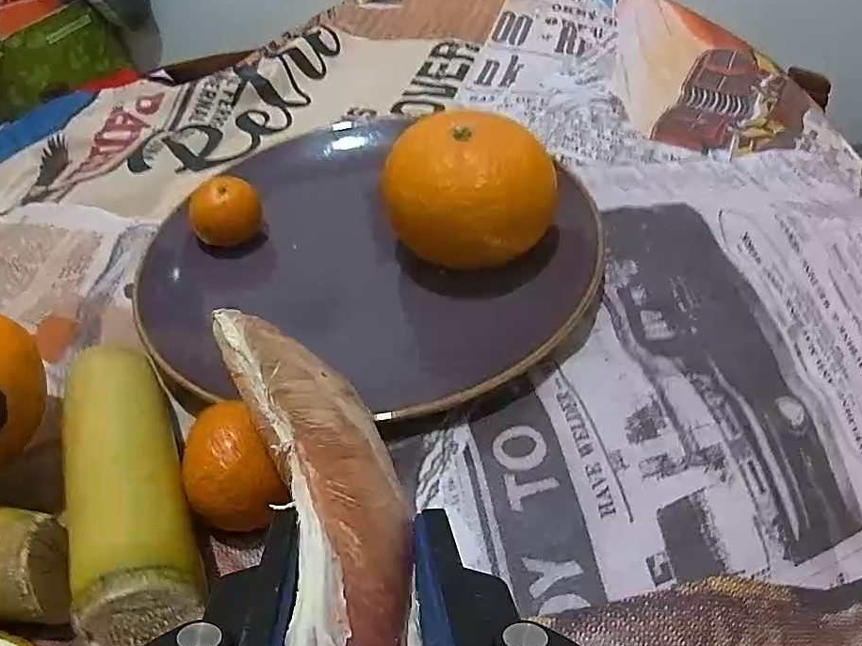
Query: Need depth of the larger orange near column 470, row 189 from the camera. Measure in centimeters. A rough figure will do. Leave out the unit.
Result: 19
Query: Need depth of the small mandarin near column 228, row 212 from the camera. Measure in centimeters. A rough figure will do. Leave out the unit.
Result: 24
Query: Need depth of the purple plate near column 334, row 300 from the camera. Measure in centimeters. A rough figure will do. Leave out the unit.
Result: 23
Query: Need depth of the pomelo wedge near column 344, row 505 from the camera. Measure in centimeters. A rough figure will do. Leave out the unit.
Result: 11
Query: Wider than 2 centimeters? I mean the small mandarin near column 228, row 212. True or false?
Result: true
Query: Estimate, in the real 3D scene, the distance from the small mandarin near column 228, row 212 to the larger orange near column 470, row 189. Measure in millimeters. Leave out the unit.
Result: 110
